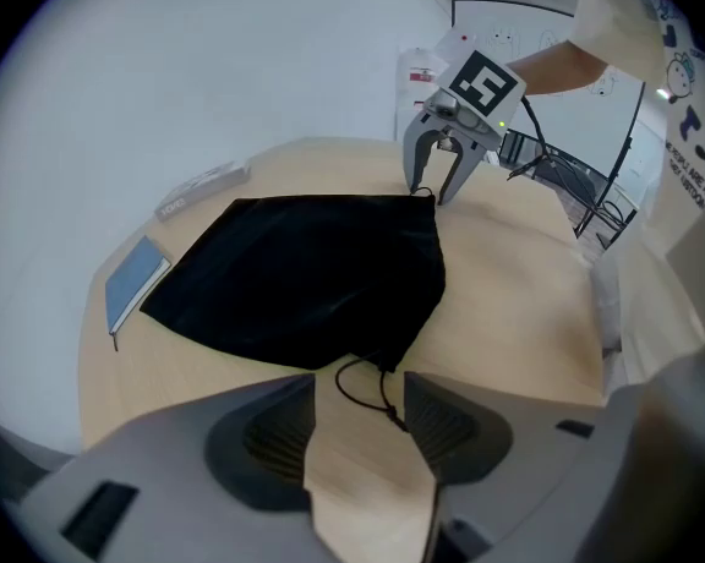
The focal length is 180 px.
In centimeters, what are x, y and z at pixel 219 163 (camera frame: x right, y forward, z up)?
(-49.3, 53.3, 43.7)

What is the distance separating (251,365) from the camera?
0.421ft

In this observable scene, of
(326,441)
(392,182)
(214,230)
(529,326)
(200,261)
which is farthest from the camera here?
(392,182)

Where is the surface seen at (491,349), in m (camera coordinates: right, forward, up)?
(0.107, 0.116, -0.053)

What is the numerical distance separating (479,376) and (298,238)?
22.3 cm

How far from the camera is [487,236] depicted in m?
0.198

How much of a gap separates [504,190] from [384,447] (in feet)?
1.501

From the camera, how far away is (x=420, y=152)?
0.716 ft

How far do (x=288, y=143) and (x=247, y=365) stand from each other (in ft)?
2.860

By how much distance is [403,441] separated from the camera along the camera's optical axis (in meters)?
0.089

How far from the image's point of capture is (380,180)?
0.313m

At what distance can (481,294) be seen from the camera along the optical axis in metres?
0.148

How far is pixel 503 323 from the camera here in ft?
0.416

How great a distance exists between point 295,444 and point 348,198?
27.8 cm

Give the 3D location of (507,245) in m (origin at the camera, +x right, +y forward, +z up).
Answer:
(0.194, 0.187, 0.047)

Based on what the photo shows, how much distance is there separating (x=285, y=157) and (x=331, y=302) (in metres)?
0.574

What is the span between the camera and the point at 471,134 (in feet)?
0.537

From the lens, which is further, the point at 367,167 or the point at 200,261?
the point at 367,167

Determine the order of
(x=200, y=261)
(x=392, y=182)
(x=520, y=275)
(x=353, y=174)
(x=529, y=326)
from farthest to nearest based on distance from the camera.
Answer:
(x=353, y=174), (x=392, y=182), (x=200, y=261), (x=520, y=275), (x=529, y=326)

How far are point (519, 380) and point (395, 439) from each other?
10.1 centimetres

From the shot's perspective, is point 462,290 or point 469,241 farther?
point 469,241

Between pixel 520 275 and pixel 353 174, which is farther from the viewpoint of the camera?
pixel 353 174

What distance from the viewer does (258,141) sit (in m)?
0.601
